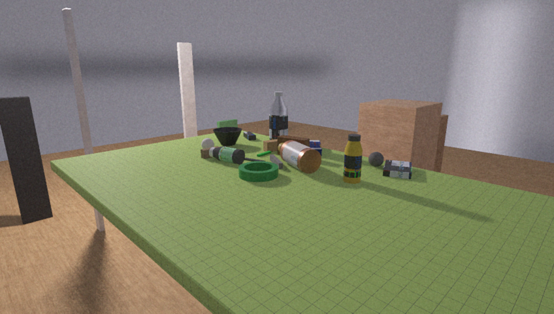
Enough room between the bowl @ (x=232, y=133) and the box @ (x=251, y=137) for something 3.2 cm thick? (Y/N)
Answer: Y.
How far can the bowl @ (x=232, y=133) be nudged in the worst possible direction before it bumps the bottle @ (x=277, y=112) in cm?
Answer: 9.9 cm.
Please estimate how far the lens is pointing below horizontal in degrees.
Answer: 16°.
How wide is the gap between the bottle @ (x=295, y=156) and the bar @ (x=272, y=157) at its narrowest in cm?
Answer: 1.0 cm.
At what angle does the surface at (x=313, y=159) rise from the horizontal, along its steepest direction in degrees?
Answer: 90°.
